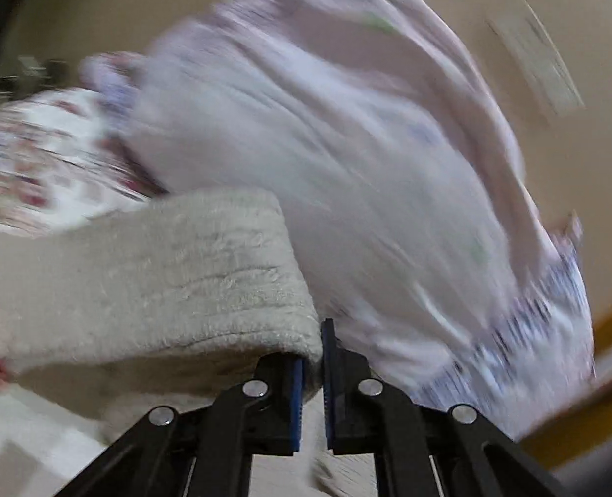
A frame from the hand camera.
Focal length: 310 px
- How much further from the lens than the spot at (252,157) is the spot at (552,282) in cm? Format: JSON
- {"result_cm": 15.4}
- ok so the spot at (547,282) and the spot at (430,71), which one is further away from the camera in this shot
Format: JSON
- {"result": "spot at (547,282)"}
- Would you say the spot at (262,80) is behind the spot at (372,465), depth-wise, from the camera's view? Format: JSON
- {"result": false}
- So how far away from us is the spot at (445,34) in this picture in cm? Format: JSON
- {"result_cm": 21.3}
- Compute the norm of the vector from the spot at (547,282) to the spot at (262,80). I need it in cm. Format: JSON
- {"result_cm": 51.5}
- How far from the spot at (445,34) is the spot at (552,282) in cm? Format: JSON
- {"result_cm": 42.7}
